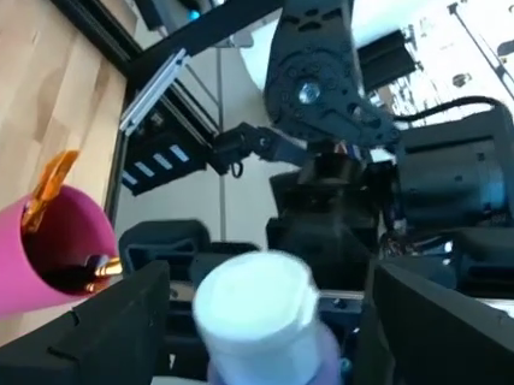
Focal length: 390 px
Left/right offset of the white cap @ (254, 303) with respect to the end effector? Measure in cm.
0.6 left
